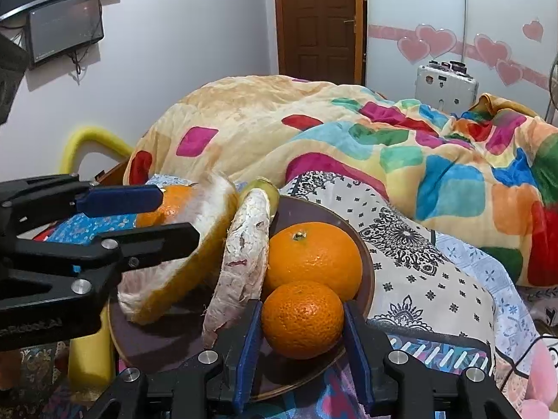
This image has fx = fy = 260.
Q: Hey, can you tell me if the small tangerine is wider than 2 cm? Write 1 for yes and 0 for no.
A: 1
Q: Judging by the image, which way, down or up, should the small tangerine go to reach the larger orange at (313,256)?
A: up
